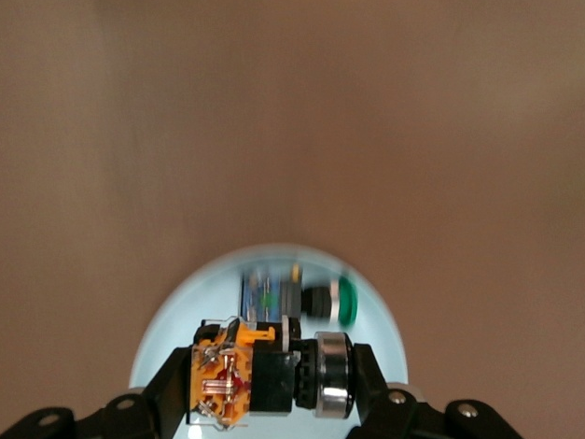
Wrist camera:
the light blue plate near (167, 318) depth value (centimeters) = 23.1
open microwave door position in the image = Not found.
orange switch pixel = (223, 374)
